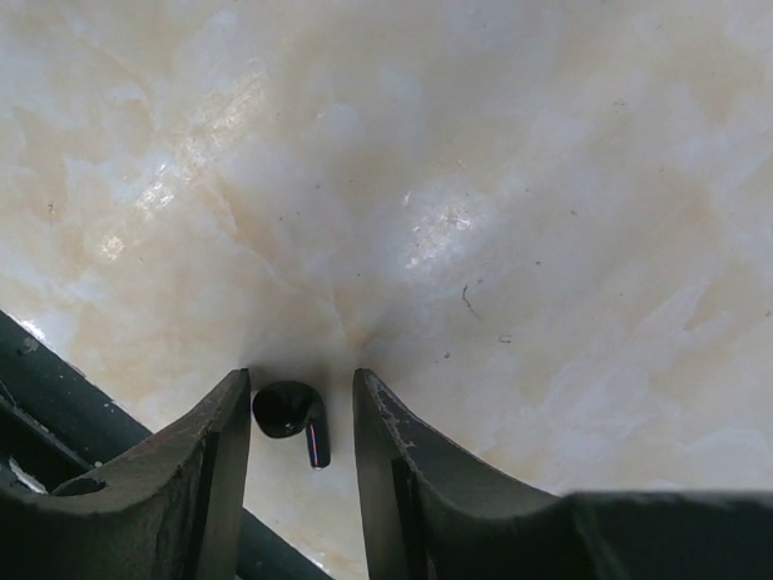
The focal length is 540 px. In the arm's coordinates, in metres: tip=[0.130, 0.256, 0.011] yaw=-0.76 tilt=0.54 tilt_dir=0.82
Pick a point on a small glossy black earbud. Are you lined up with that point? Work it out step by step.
Small glossy black earbud: pixel (287, 401)
Where the gripper would land: (301, 378)
Gap right in the picture ≈ -0.004 m
Gap up in the picture ≈ -0.005 m
Picture right, in the arm's axes = (cos(yaw), sin(yaw)) = (cos(-0.76), sin(-0.76)) = (0.725, -0.689)
Picture up, in the arm's axes = (-sin(yaw), cos(yaw)) = (0.689, 0.725)
Move = gap right × picture right + gap up × picture up = -0.004 × (0.725, -0.689) + (-0.005) × (0.689, 0.725) = (-0.006, -0.001) m
Goal = tip + move = (0.130, 0.256) + (-0.006, -0.001) = (0.124, 0.255) m
Length of the move = √((-0.006)² + (-0.001)²) = 0.006 m
Lined up (within 0.02 m)? 0.006 < 0.02, so yes
